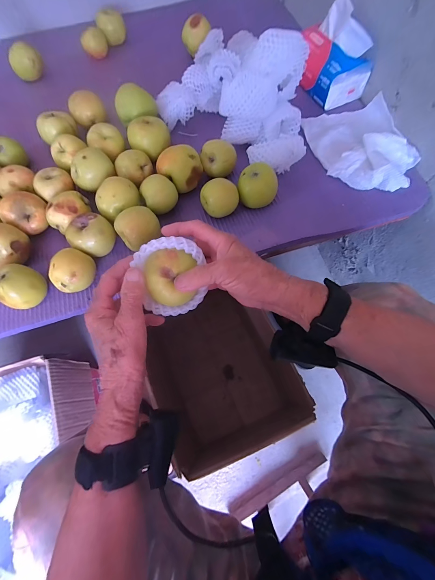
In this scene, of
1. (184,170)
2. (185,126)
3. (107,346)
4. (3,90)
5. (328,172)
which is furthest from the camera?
(3,90)

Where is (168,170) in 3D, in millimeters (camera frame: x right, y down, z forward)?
(-77, -186, 407)

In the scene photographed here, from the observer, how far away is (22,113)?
551 mm

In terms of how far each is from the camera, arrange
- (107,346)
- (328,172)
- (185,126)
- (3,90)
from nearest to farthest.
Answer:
(107,346) → (328,172) → (185,126) → (3,90)

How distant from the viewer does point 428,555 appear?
0.769 ft

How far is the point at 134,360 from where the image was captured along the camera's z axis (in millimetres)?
247

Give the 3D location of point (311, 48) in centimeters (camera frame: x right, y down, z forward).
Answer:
(17.7, -45.3, 49.1)

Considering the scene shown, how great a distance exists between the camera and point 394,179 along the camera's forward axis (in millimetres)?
423

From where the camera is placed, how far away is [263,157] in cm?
41.4

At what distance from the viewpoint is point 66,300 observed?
1.263 ft

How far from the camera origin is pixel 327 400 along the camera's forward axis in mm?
698

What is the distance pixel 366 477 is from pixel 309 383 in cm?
39.3

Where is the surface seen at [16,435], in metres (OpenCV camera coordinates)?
(-0.375, 0.272, 0.488)

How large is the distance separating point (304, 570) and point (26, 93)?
0.941 m

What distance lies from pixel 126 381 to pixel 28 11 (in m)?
0.923

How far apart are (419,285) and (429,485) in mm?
362

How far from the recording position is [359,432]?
13.70 inches

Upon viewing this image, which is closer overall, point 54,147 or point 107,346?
point 107,346

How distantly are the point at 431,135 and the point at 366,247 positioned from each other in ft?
0.875

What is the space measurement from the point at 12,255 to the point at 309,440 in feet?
2.482

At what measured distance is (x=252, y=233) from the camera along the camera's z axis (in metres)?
0.411

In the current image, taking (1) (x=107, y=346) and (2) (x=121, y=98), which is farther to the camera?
(2) (x=121, y=98)

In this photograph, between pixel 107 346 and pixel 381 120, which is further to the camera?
pixel 381 120
